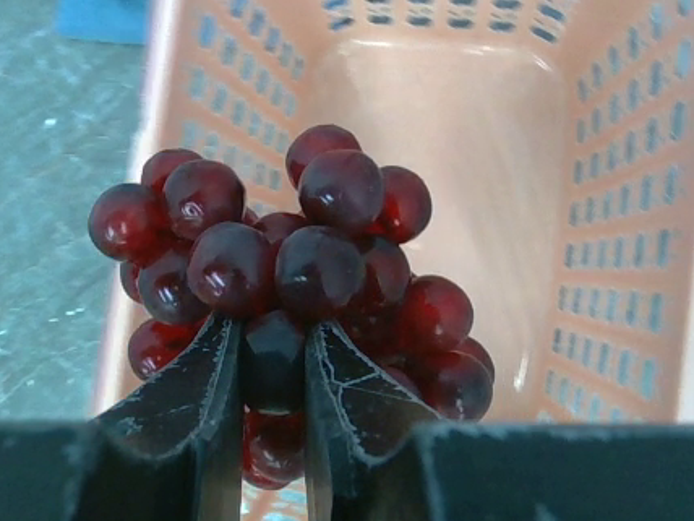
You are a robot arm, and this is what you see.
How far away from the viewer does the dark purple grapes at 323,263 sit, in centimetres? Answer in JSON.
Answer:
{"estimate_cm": 12.0}
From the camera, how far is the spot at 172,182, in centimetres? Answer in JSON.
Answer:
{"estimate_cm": 13.4}
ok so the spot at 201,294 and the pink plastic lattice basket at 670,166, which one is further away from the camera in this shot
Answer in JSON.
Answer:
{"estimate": "pink plastic lattice basket at 670,166"}
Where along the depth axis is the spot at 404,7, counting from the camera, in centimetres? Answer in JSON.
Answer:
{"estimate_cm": 34.1}
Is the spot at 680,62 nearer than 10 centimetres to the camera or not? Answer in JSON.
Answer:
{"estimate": false}
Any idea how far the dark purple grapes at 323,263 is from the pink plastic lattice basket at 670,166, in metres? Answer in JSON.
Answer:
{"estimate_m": 0.160}
